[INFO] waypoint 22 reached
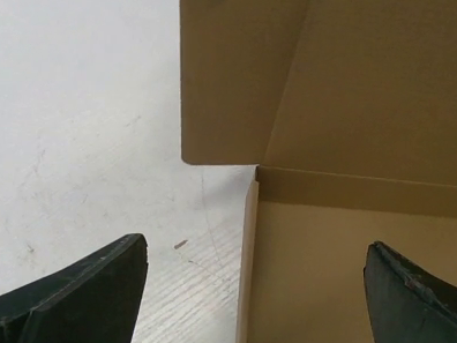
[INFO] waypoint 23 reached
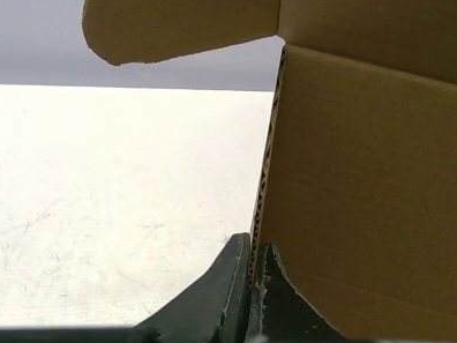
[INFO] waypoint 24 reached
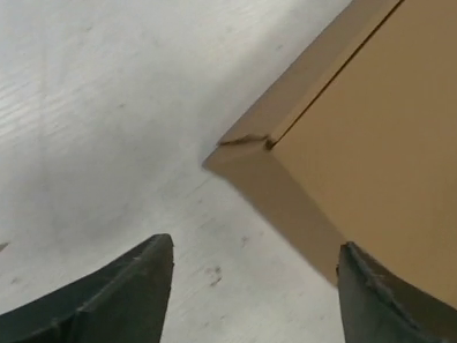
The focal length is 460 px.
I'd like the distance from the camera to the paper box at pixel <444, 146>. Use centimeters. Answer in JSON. {"estimate_cm": 24.5}
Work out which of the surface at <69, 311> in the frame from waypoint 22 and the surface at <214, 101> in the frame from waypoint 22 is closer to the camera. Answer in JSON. {"estimate": "surface at <69, 311> in the frame from waypoint 22"}
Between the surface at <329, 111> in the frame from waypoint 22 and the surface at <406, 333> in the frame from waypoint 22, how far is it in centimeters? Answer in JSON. {"estimate_cm": 19.0}
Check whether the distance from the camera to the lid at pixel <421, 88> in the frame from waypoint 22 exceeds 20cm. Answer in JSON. {"estimate": true}
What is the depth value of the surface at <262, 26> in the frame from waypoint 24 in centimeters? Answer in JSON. {"estimate_cm": 27.0}
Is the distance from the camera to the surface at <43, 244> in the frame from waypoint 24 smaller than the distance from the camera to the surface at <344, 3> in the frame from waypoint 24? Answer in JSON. {"estimate": true}
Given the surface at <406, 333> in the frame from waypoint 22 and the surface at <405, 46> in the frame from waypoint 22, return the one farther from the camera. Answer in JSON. {"estimate": "surface at <405, 46> in the frame from waypoint 22"}
